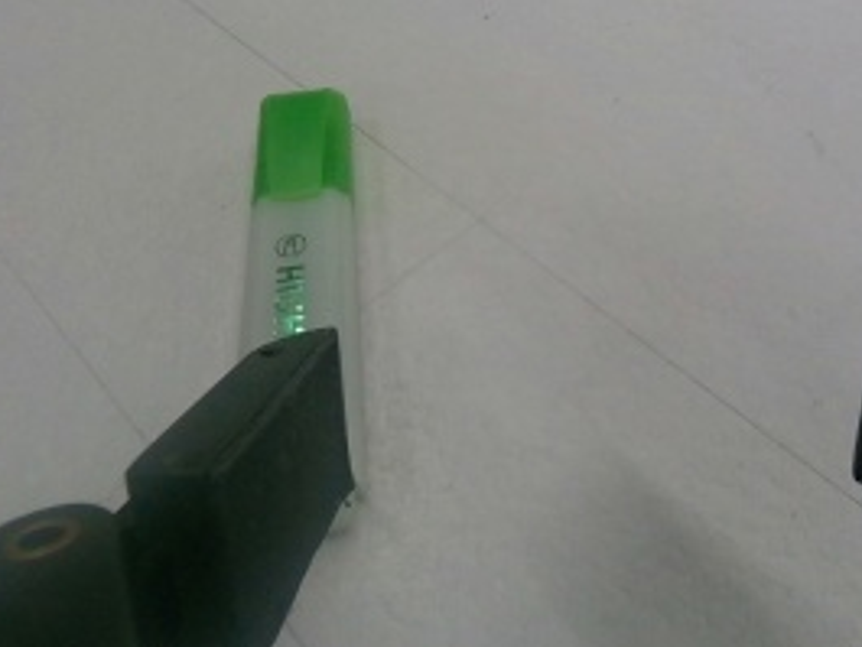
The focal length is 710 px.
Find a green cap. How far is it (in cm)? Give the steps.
Location: (304, 128)
Opposite edges: (258, 147), (349, 142)
Size in pixels = √((349 - 258)² + (147 - 142)²) = 91 px
Physical size ≈ 2.3 cm
Distance = focal length · physical size / size in pixels = 710 · 2.3 / 91 = 17.9 cm
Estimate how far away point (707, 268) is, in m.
0.178
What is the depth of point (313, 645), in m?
0.130
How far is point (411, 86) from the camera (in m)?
0.216
